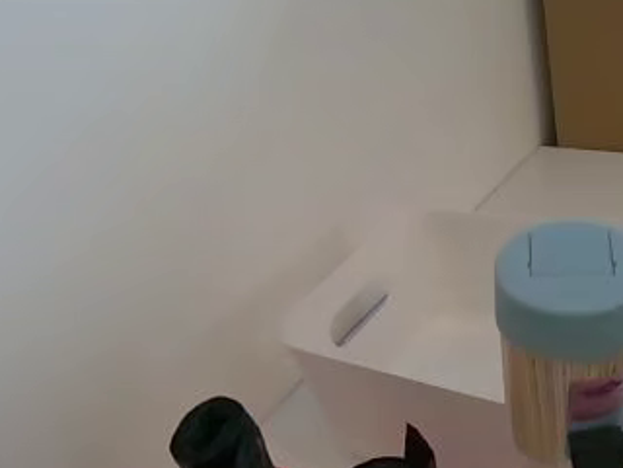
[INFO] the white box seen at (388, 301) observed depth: 0.64 m
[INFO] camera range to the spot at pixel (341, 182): 0.69 m
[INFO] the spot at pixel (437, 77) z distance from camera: 0.77 m
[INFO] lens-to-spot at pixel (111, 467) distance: 0.54 m
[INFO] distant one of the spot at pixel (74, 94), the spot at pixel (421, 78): the spot at pixel (421, 78)
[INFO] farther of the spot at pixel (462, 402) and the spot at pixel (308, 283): the spot at pixel (308, 283)
